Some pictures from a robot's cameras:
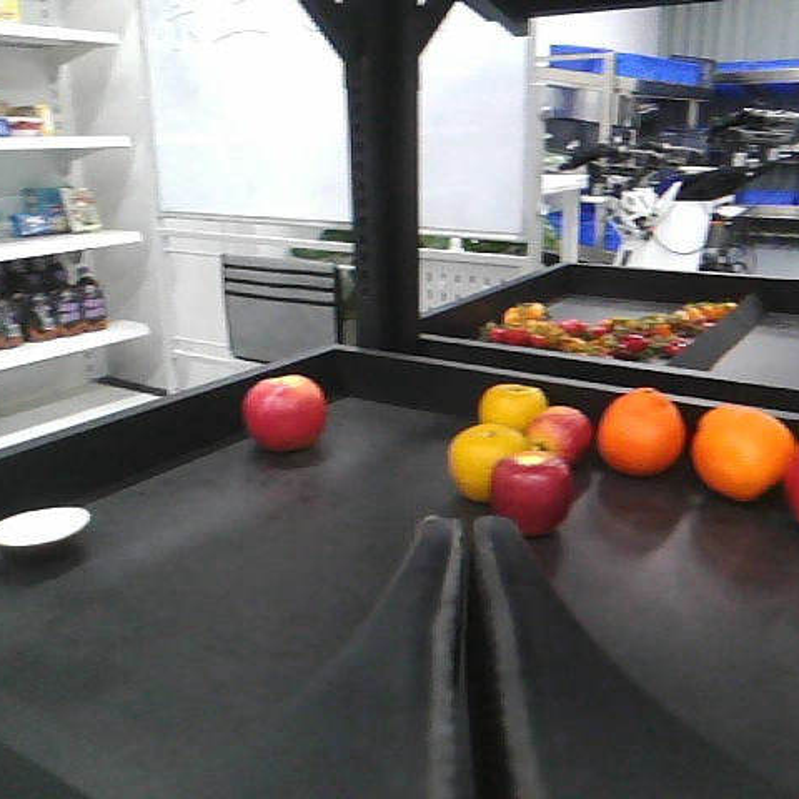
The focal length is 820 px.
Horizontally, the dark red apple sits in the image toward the right.
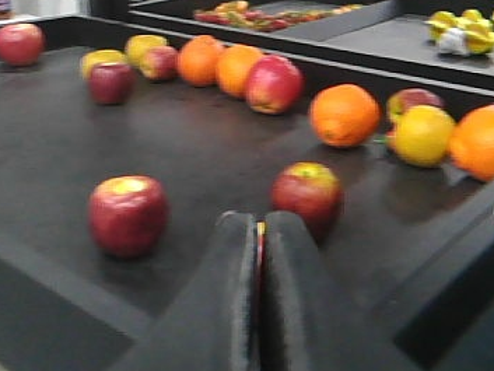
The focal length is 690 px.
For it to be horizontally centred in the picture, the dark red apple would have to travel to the right.
